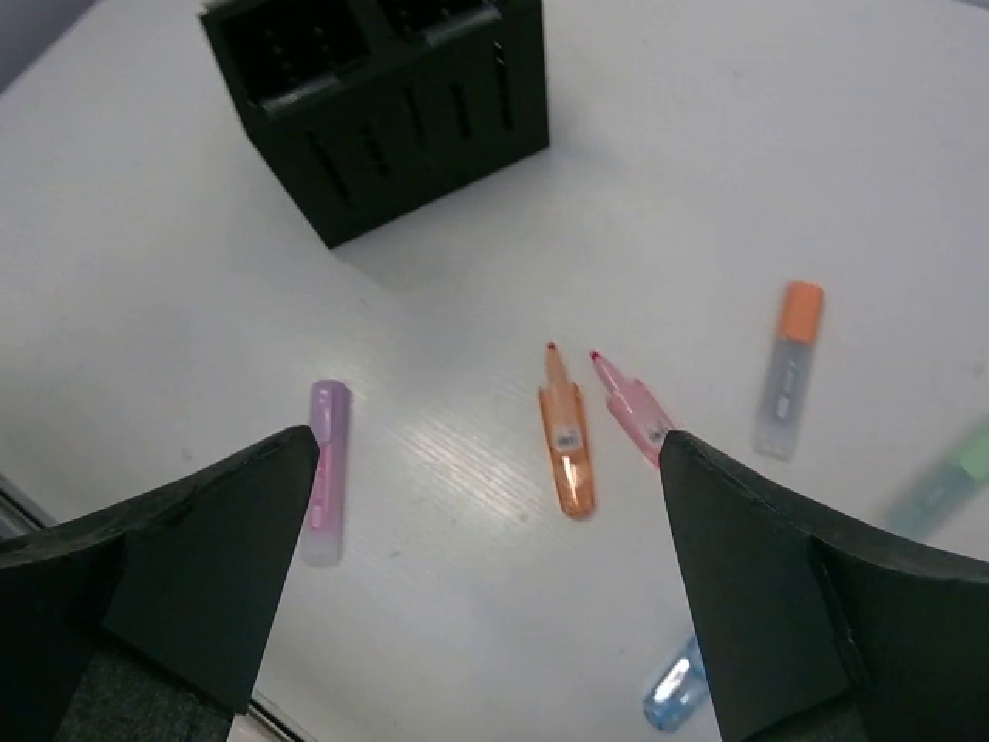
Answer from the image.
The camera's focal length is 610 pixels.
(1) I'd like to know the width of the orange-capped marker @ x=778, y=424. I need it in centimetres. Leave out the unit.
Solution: 2.4
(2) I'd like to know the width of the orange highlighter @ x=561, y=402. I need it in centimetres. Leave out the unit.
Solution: 2.4
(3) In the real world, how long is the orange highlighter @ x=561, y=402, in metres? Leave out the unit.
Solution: 0.115
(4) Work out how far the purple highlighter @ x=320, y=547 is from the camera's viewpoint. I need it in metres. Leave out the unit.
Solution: 0.377
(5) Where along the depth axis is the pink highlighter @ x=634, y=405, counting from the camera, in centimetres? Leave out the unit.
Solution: 38.1
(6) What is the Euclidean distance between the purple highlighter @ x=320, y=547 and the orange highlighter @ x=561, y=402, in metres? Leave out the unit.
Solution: 0.176
